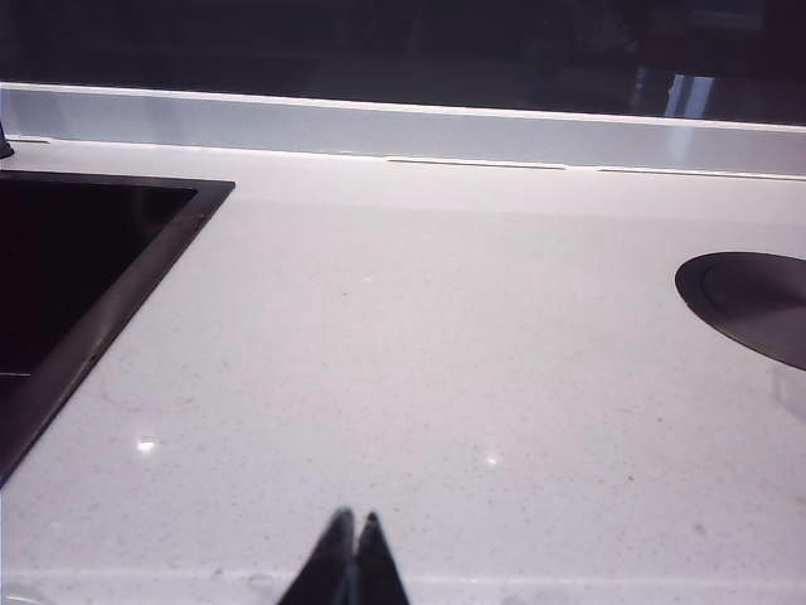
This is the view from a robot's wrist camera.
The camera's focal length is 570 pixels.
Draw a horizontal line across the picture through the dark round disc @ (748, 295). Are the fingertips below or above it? below
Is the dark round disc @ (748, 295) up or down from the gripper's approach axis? down
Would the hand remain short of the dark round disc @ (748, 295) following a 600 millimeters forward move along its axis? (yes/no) no
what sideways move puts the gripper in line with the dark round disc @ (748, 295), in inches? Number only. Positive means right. 9.1
